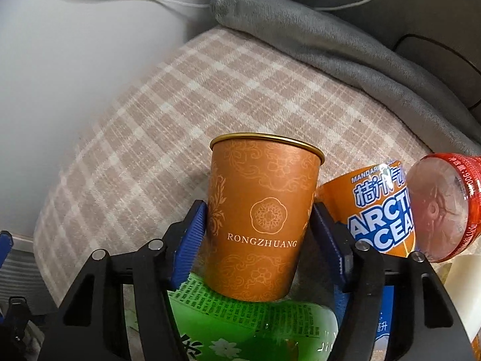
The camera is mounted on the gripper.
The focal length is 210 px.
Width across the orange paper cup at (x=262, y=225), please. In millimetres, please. Around 52 mm, I'd say.
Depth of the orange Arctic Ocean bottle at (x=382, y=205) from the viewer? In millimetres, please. Maybe 93 mm.
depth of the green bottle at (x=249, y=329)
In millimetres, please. About 76 mm from the camera.
